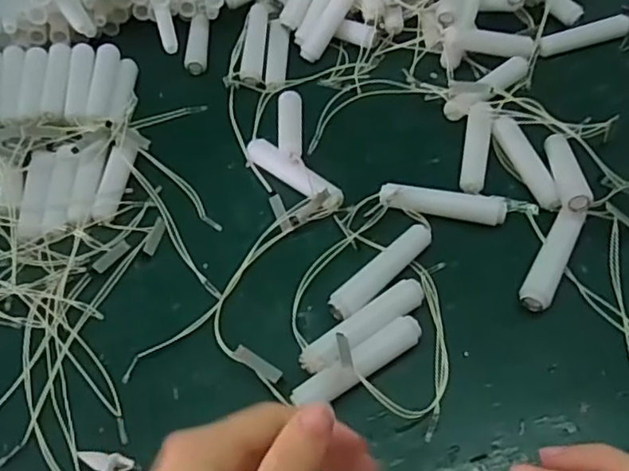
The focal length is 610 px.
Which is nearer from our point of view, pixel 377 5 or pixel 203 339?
pixel 203 339

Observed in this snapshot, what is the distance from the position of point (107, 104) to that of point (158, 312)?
0.209 metres

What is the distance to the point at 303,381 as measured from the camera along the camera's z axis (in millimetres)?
366

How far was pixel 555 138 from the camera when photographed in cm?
47.7

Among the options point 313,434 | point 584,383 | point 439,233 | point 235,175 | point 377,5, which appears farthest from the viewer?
point 377,5

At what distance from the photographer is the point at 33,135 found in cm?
49.3

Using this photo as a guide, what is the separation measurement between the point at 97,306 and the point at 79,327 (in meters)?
0.018

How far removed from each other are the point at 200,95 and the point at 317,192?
0.591 feet

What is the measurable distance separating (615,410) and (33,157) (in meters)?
0.453

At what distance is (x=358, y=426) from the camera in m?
0.359

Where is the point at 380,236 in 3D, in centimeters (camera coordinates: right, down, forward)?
(4.7, 0.1, 43.9)

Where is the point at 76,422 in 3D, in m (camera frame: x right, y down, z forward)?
(-0.143, 0.112, 0.366)

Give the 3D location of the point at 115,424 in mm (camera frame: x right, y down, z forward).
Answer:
(-119, 113, 365)

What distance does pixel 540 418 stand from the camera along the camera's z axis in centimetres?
35.7

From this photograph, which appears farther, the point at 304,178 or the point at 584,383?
the point at 304,178

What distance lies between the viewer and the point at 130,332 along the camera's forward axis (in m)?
0.401

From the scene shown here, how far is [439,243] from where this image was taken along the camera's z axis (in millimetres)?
435

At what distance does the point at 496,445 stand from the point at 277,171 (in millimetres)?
248

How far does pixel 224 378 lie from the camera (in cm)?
38.0

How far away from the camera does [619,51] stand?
0.561 metres

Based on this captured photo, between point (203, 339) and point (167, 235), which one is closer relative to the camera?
point (203, 339)

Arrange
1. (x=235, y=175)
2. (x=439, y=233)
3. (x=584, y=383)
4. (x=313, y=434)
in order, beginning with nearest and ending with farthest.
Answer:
(x=313, y=434)
(x=584, y=383)
(x=439, y=233)
(x=235, y=175)

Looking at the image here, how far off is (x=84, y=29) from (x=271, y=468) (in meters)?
0.462
